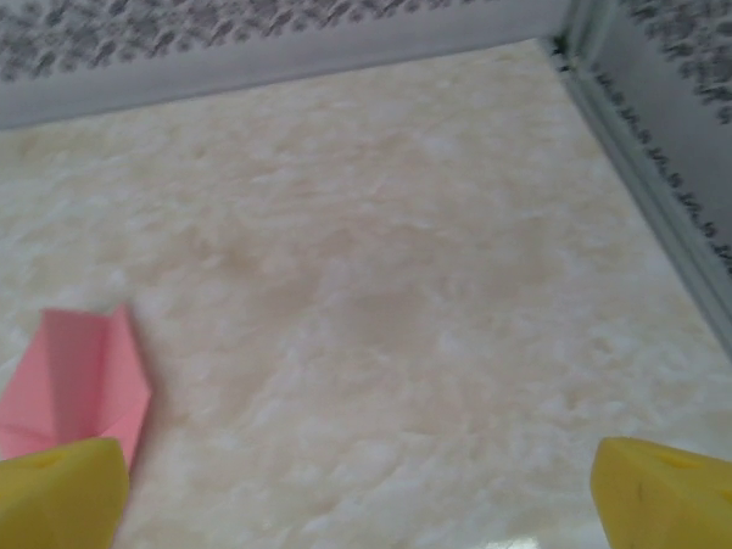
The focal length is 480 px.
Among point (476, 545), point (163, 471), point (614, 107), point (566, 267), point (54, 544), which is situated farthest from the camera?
point (614, 107)

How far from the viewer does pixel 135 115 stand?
0.47 m

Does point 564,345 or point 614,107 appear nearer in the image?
point 564,345

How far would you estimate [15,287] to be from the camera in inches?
14.76

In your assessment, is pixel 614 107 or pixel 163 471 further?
pixel 614 107

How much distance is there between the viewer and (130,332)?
35.4cm

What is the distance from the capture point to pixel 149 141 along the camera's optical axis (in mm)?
451

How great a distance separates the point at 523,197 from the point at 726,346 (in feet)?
0.60

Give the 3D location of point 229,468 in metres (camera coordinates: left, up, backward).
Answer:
(0.088, -0.126, -0.306)

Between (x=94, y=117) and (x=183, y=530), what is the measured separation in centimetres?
39.5

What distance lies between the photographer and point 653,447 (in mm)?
83

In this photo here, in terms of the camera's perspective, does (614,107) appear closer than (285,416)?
No

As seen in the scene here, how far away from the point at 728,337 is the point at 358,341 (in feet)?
0.88

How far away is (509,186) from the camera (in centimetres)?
41.7

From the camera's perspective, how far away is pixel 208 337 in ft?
1.15

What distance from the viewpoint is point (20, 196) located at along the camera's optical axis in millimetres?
421

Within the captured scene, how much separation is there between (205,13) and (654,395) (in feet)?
1.61

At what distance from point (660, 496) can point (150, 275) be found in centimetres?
37.6

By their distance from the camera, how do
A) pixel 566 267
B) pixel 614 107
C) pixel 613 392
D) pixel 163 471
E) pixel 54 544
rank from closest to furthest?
pixel 54 544, pixel 163 471, pixel 613 392, pixel 566 267, pixel 614 107

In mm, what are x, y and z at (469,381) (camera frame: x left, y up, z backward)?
(-72, -74, -332)

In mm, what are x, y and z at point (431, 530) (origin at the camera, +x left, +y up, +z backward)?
(-40, -155, -286)

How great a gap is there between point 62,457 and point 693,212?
47.2 centimetres

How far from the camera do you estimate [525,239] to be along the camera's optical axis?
39.0cm
